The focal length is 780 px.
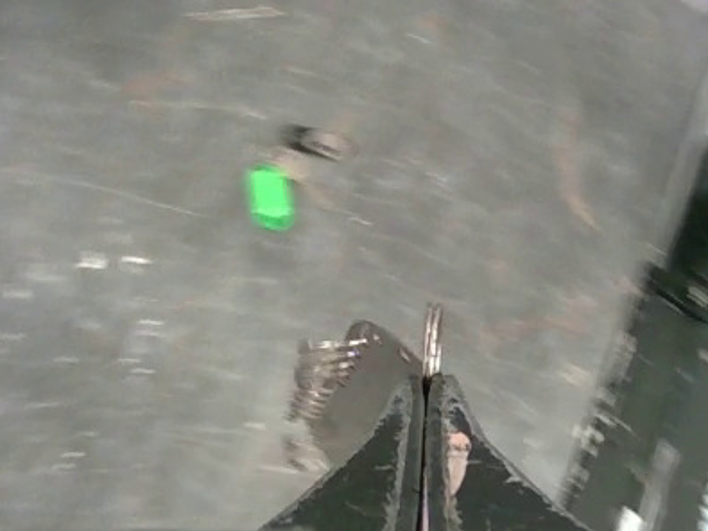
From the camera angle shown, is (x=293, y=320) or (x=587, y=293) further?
(x=587, y=293)

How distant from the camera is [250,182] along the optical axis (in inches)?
21.86

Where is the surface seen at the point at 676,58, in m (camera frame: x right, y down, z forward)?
(0.334, -0.214, 0.775)

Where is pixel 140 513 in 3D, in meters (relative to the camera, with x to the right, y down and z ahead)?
(-0.119, 0.141, 0.447)

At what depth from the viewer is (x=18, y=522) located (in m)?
0.428

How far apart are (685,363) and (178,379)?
401mm

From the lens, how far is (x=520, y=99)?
675 mm

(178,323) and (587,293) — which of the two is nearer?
(178,323)

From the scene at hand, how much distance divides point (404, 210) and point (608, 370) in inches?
7.98

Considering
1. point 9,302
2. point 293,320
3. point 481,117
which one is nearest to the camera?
point 9,302

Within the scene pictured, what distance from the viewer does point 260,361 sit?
0.506 meters

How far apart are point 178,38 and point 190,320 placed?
0.715 feet

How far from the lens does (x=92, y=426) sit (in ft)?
1.505

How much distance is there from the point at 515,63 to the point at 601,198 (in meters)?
0.145

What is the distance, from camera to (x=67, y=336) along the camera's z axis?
0.476 metres

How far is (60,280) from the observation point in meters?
0.487

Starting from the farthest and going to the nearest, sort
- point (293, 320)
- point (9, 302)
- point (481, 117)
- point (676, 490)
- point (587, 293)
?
point (481, 117) → point (587, 293) → point (676, 490) → point (293, 320) → point (9, 302)

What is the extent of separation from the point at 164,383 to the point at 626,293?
373 millimetres

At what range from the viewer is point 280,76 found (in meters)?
0.601

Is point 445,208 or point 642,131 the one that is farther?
point 642,131

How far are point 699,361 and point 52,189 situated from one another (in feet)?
1.659

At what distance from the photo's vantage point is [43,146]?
0.519 metres

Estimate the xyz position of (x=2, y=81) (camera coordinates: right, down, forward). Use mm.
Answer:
(-225, -118, 529)
